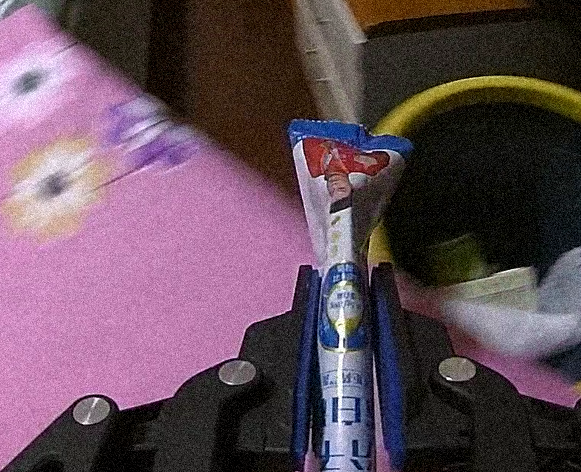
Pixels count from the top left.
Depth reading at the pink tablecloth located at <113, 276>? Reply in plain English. About 19 cm from the camera.
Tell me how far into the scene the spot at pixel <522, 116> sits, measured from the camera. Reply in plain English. Somewhere near 31 cm.
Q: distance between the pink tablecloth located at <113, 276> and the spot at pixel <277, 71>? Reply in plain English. approx 132 cm
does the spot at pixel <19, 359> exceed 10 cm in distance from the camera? yes
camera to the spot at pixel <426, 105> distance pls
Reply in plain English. About 29 cm.
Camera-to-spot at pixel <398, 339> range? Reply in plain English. Its depth is about 9 cm.
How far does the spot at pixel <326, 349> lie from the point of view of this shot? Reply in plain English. 9 cm from the camera.
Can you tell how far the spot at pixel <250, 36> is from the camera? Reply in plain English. Close to 150 cm.
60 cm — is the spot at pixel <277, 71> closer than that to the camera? no
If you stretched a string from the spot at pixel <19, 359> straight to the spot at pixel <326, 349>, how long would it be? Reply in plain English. ~15 cm
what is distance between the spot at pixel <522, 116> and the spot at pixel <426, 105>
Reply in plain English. approx 8 cm
